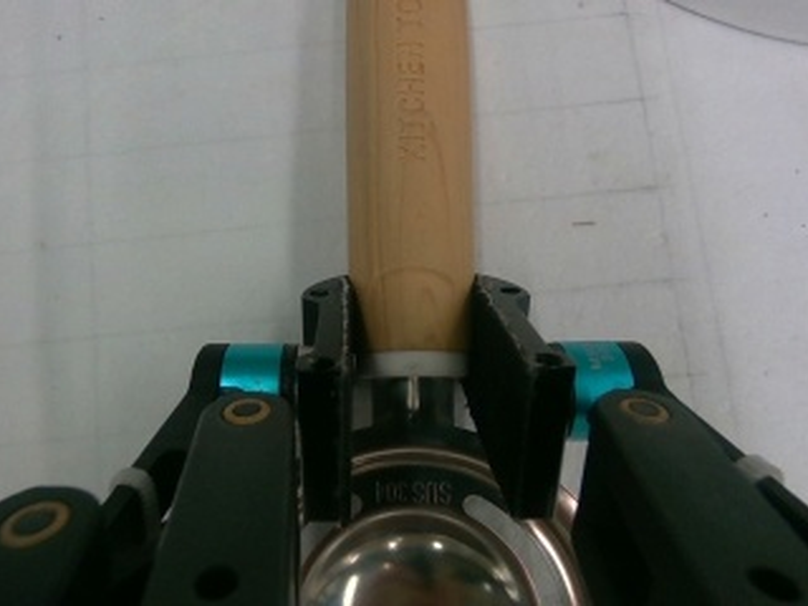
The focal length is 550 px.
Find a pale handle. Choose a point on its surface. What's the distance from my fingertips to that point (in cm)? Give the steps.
Where the fingertips would meet: at (396, 334), depth ≈ 11.2 cm
Pale handle: at (407, 34), depth ≈ 8.7 cm
Forward = object depth - fingertip depth = 8.7 - 11.2 = -2.5 cm
Right of the fingertips ≈ 0.0 cm
Down from the fingertips ≈ -4.9 cm
Distance = √(forward² + right² + down²) = √((-2.5)² + 0.0² + (-4.9)²) = 5.5 cm
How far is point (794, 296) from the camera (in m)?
0.110
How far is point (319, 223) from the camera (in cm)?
11.3
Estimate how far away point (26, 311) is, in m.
0.112
